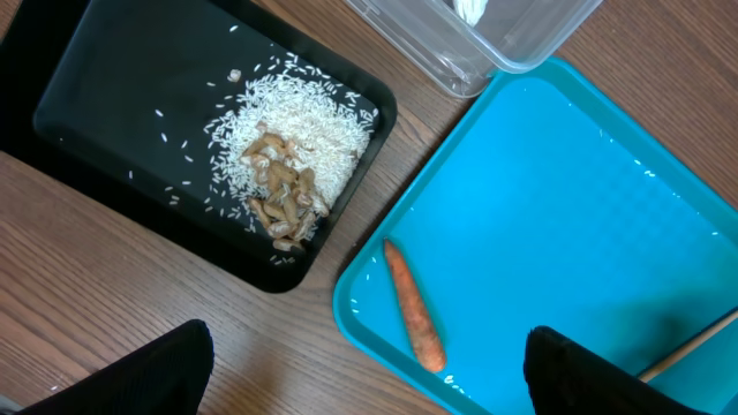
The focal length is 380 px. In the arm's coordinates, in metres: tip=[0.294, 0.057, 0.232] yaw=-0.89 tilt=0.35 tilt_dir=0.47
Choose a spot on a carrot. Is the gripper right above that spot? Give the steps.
Carrot: at (429, 352)
Going straight down, the gripper lands at: (348, 216)
Offset right in the picture ≈ 0.070 m
Offset up in the picture ≈ -0.114 m
Picture right, in the arm's axes = (cos(yaw), sin(yaw)) = (cos(-0.89), sin(-0.89)) = (0.629, -0.777)
Picture up, in the arm's axes = (-sin(yaw), cos(yaw)) = (0.777, 0.629)
Move = offset right · picture right + offset up · picture up = 0.070 · (0.629, -0.777) + (-0.114) · (0.777, 0.629) = (-0.045, -0.126) m
Target = tip + move = (0.294, 0.057) + (-0.045, -0.126) = (0.249, -0.069) m
Length of the move = √((-0.045)² + (-0.126)²) = 0.134 m
Lined up (within 0.02 m)? 0.134 ≥ 0.02, so no
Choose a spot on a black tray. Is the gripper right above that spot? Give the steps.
Black tray: at (152, 47)
Going straight down, the gripper lands at: (348, 216)
Offset right in the picture ≈ -0.160 m
Offset up in the picture ≈ 0.140 m
Picture right, in the arm's axes = (cos(yaw), sin(yaw)) = (cos(-0.89), sin(-0.89)) = (0.629, -0.777)
Picture up, in the arm's axes = (-sin(yaw), cos(yaw)) = (0.777, 0.629)
Move = offset right · picture right + offset up · picture up = -0.160 · (0.629, -0.777) + 0.140 · (0.777, 0.629) = (0.008, 0.212) m
Target = tip + move = (0.294, 0.057) + (0.008, 0.212) = (0.302, 0.269) m
Length of the move = √(0.008² + 0.212²) = 0.212 m
Lined up (within 0.02 m)? 0.212 ≥ 0.02, so no
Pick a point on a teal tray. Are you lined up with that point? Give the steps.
Teal tray: at (557, 226)
Going straight down, the gripper lands at: (348, 216)
Offset right in the picture ≈ 0.192 m
Offset up in the picture ≈ -0.009 m
Picture right, in the arm's axes = (cos(yaw), sin(yaw)) = (cos(-0.89), sin(-0.89)) = (0.629, -0.777)
Picture up, in the arm's axes = (-sin(yaw), cos(yaw)) = (0.777, 0.629)
Move = offset right · picture right + offset up · picture up = 0.192 · (0.629, -0.777) + (-0.009) · (0.777, 0.629) = (0.114, -0.155) m
Target = tip + move = (0.294, 0.057) + (0.114, -0.155) = (0.408, -0.098) m
Length of the move = √(0.114² + (-0.155)²) = 0.192 m
Lined up (within 0.02 m)? 0.192 ≥ 0.02, so no
